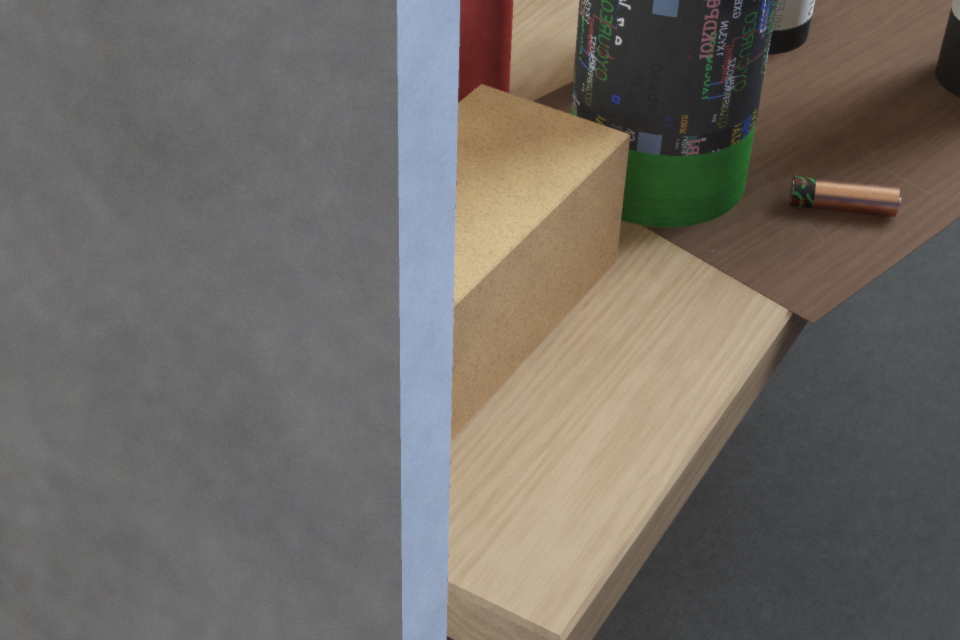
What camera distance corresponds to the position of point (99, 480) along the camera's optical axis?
0.378m

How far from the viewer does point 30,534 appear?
1.364 feet

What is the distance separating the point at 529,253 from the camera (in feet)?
1.909

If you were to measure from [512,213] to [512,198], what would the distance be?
0.034ft

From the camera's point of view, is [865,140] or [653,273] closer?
[653,273]

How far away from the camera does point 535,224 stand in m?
0.578

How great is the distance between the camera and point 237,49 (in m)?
0.266

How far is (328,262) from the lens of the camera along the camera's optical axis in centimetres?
28.5

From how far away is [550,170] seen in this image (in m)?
0.607

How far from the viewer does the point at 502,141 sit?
0.623m

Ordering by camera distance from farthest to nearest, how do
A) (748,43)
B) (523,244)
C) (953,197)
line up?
1. (953,197)
2. (748,43)
3. (523,244)

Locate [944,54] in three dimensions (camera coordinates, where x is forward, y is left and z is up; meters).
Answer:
(0.799, -0.251, 0.143)

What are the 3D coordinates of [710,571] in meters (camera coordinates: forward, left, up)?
(1.512, -0.236, -0.257)

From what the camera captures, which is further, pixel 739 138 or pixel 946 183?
pixel 946 183

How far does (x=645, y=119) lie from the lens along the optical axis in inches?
26.04

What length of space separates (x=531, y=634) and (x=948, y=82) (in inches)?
17.30

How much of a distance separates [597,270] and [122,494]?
32.2cm

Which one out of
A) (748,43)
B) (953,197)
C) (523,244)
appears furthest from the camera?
(953,197)

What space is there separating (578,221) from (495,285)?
0.224 ft

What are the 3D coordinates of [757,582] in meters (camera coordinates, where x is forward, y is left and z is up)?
(1.503, -0.282, -0.267)

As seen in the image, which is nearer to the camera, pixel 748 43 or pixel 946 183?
pixel 748 43

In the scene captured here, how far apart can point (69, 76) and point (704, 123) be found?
1.350 feet

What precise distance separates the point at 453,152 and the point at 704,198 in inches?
16.82
